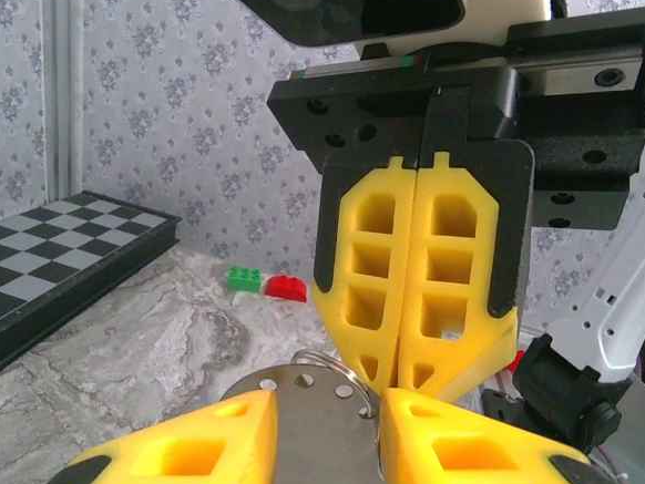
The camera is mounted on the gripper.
<question>So how far away from us is the green brick at x=243, y=277 in this picture, in cm?</question>
<answer>The distance from the camera to the green brick at x=243, y=277 is 63.7 centimeters.</answer>
<question>The red brick at x=288, y=286 and the spot at pixel x=132, y=345: which one is nearer to the camera?</question>
<answer>Between the red brick at x=288, y=286 and the spot at pixel x=132, y=345, the one that comes first in depth is the spot at pixel x=132, y=345.</answer>
<question>What distance is the spot at pixel x=627, y=393 from the camera at, in cm?</question>
<answer>The spot at pixel x=627, y=393 lies at roughly 61.8 centimeters from the camera.</answer>
<question>Give the depth of the spot at pixel x=533, y=130 relative to the camera. Answer in cm.</question>
<answer>By my estimate, the spot at pixel x=533, y=130 is 12.1 centimeters from the camera.</answer>
<question>Find the depth of the spot at pixel x=416, y=112. Answer in cm.</question>
<answer>The camera's distance to the spot at pixel x=416, y=112 comes out to 11.8 centimeters.</answer>
